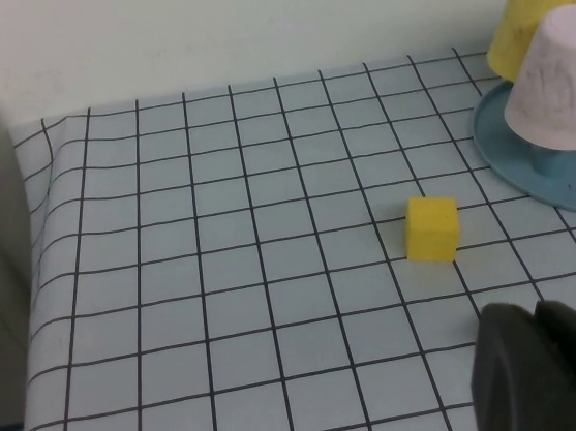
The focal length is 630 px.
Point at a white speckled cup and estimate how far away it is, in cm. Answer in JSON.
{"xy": [559, 104], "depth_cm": 47.7}
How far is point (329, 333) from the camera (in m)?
0.47
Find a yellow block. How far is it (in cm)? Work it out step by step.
Pixel: (431, 224)
Endpoints: (432, 197), (432, 260)
Size in pixels = 260 - 197 = 63 px
Actual size ≈ 5.1 cm
Distance from the camera = focal length · actual size / size in pixels = 630 · 5.1 / 63 = 51.0 cm
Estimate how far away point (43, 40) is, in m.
0.63
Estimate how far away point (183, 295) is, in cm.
50.4
